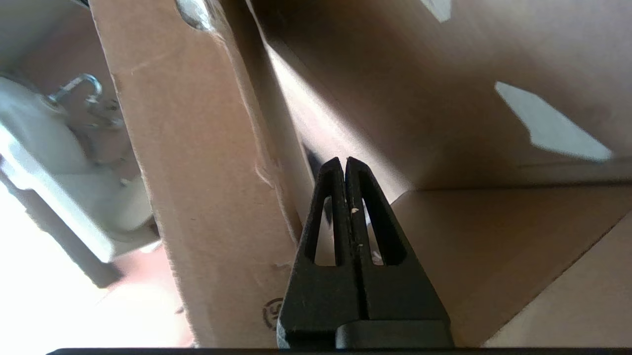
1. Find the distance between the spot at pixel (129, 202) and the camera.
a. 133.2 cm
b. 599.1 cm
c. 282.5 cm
a
